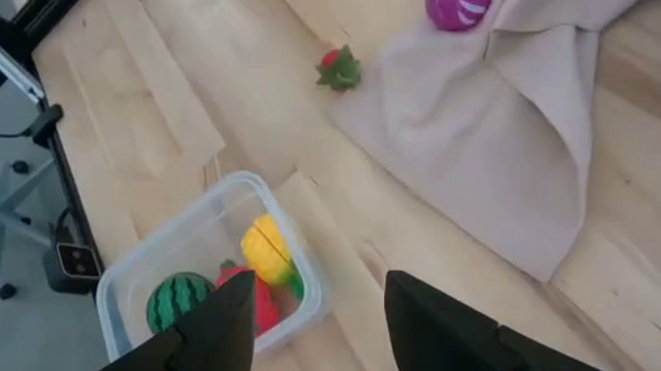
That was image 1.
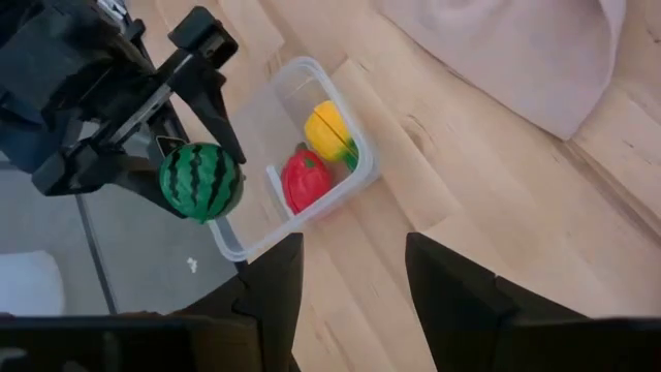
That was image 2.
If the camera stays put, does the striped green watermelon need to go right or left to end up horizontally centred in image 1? right
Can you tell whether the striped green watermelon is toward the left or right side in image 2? left
